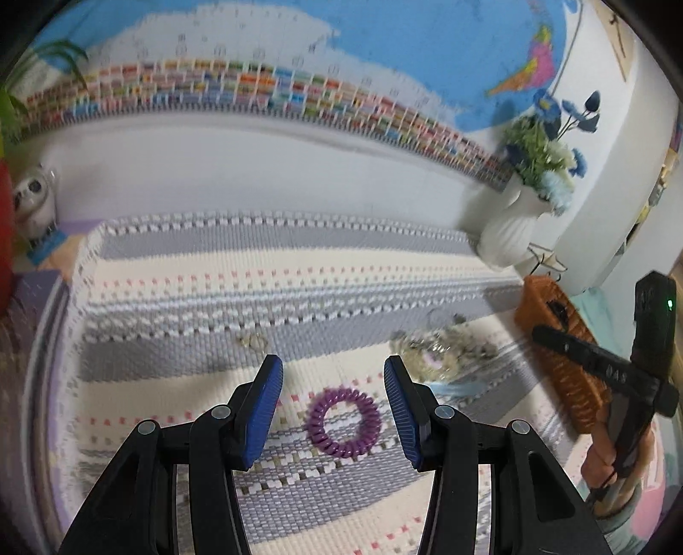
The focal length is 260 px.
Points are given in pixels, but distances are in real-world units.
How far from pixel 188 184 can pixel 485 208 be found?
1.733 ft

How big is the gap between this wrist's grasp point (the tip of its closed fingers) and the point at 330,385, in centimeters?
7.5

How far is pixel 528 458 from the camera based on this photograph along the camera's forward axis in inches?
1.87

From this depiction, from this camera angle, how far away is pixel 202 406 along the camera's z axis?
15.0cm

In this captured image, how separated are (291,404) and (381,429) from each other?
0.071 m

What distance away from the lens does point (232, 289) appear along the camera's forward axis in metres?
0.224

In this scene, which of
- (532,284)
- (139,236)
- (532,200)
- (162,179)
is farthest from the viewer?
(532,200)

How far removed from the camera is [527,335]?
322mm

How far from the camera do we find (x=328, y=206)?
1.147 feet

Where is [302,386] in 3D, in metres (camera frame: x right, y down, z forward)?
(-0.025, 0.071, 0.187)

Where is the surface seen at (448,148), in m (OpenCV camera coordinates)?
(0.172, -0.219, 0.333)

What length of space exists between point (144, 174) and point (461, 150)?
445 millimetres

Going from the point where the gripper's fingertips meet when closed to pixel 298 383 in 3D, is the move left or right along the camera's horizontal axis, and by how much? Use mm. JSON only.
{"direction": "left", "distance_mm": 28}

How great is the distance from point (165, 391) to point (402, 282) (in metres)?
0.271

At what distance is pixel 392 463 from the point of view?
162 mm

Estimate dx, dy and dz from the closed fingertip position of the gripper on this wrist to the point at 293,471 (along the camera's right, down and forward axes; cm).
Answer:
(-2.8, 8.2, 1.0)

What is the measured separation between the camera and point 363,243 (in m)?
0.329

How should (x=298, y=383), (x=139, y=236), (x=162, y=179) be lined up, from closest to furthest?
1. (x=298, y=383)
2. (x=139, y=236)
3. (x=162, y=179)

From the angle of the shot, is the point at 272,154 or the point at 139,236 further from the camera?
the point at 272,154

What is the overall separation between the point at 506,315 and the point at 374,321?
0.824 ft

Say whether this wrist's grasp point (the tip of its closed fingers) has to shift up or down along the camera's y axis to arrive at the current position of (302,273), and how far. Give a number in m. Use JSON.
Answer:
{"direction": "up", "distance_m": 0.054}

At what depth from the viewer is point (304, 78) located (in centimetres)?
21.1

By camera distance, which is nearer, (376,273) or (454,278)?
(376,273)

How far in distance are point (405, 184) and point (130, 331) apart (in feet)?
1.272

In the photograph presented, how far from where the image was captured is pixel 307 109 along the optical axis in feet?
0.789

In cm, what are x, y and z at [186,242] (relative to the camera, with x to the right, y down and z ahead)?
(-15.2, -5.0, 23.3)

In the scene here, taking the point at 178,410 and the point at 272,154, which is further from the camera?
the point at 272,154
